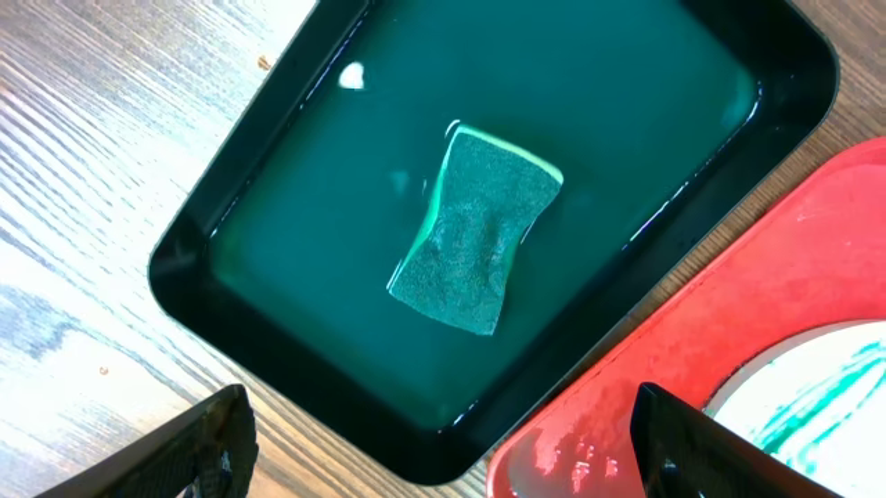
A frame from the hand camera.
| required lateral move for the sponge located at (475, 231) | right |
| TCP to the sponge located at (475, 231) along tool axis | 12.3 cm |
